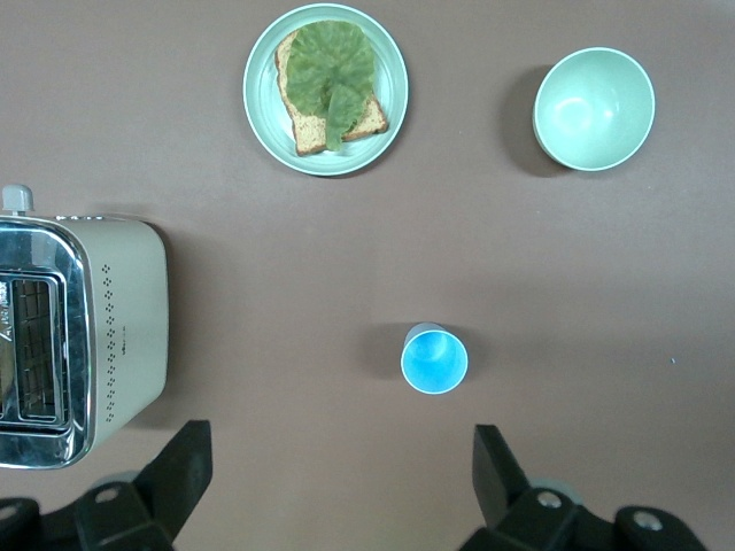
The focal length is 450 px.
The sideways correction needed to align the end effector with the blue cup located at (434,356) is 4 inches to the right.
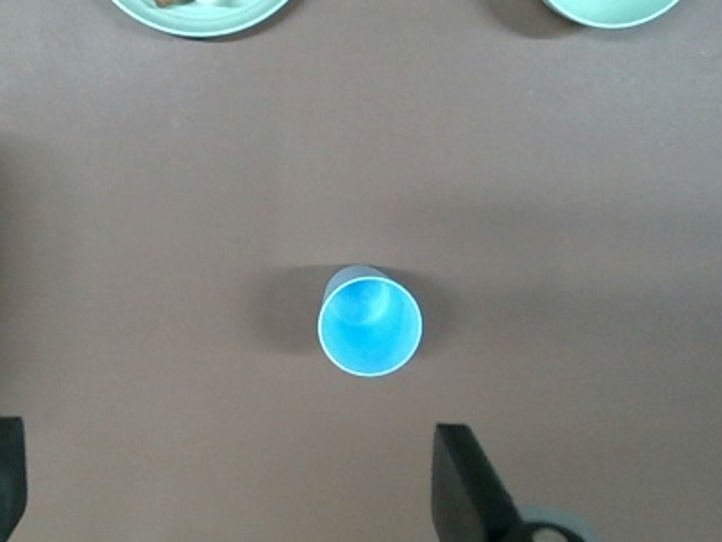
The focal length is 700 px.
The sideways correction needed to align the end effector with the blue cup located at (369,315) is 4 inches to the right.
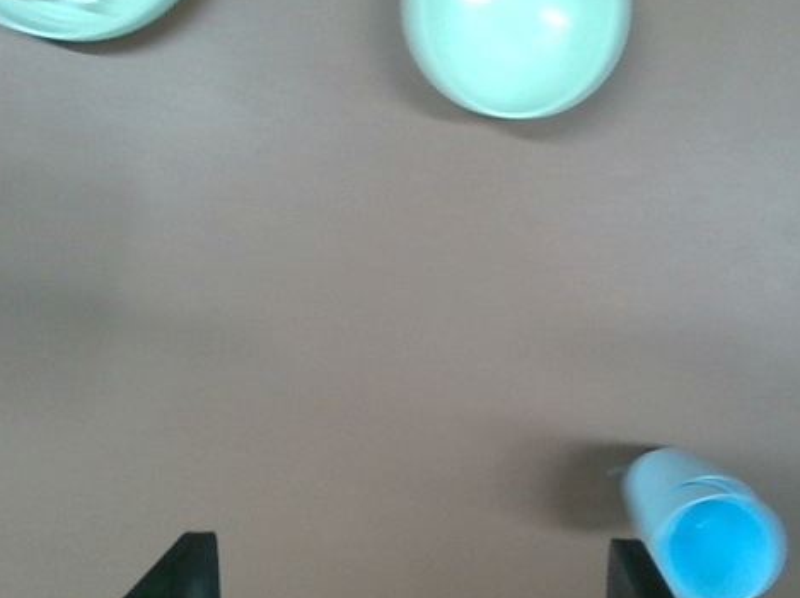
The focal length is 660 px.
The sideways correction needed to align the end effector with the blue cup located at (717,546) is 7 inches to the right.
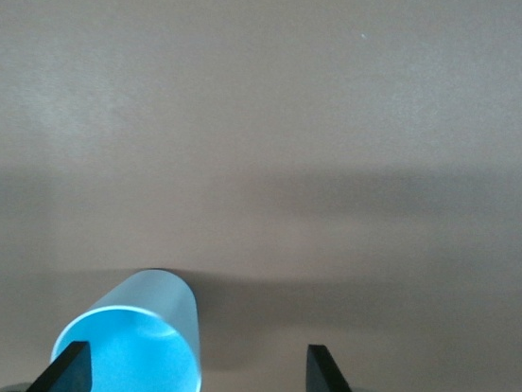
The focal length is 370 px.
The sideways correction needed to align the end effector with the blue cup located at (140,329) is 2 inches to the left.
